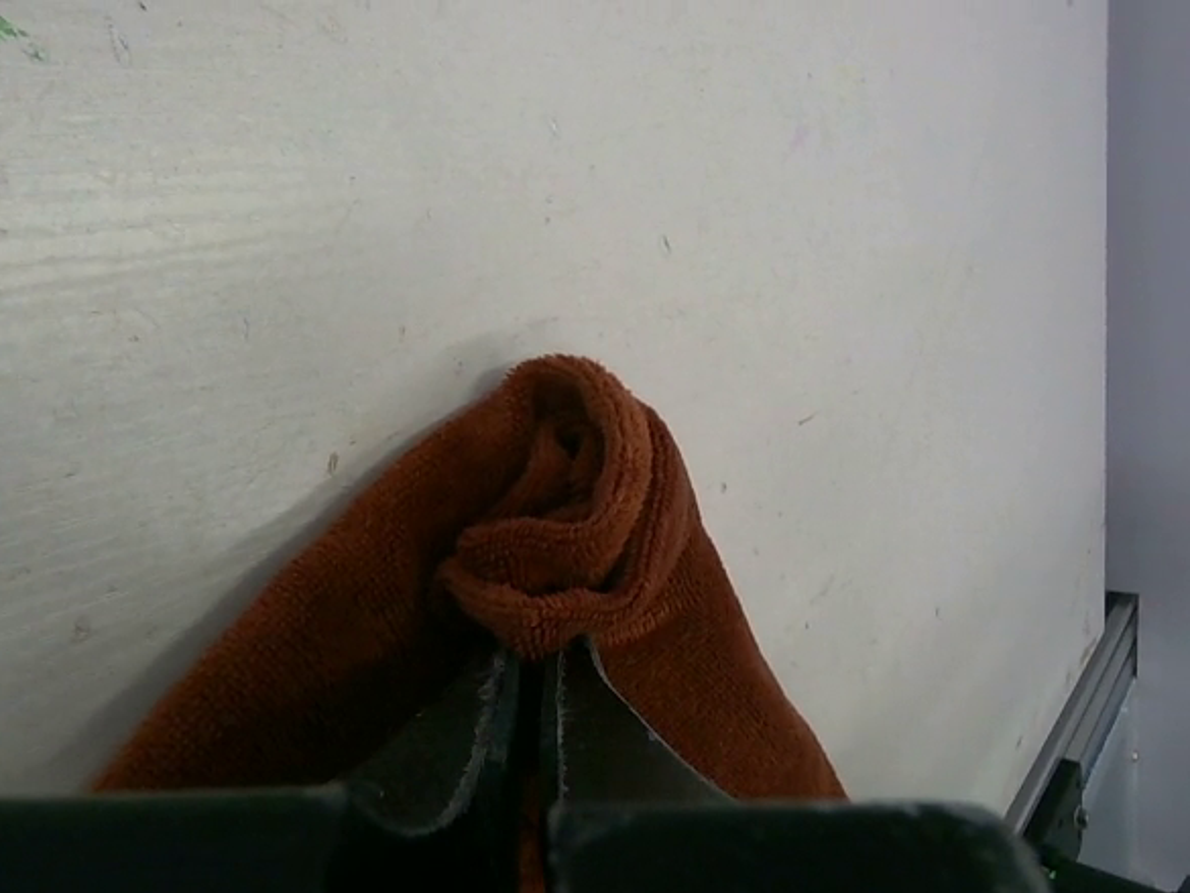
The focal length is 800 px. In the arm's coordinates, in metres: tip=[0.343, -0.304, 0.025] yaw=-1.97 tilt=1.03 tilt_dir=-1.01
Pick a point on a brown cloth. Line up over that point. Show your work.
Brown cloth: pixel (538, 523)
Going straight down, the gripper lands at: (545, 625)
Error right in the picture: about -0.011 m
Error up in the picture: about 0.020 m
Picture right, in the arm's axes = (cos(yaw), sin(yaw)) = (cos(-1.97), sin(-1.97)) = (-0.389, -0.921)
Picture up, in the arm's axes = (-sin(yaw), cos(yaw)) = (0.921, -0.389)
Move = error right * picture right + error up * picture up = -0.011 * (-0.389, -0.921) + 0.020 * (0.921, -0.389) = (0.023, 0.002) m
Target = tip + move = (0.343, -0.304) + (0.023, 0.002) = (0.366, -0.302) m
Length of the move = sqrt(0.023^2 + 0.002^2) = 0.023 m
Lined up before moving (within 0.02 m)? 0.023 >= 0.02, so no
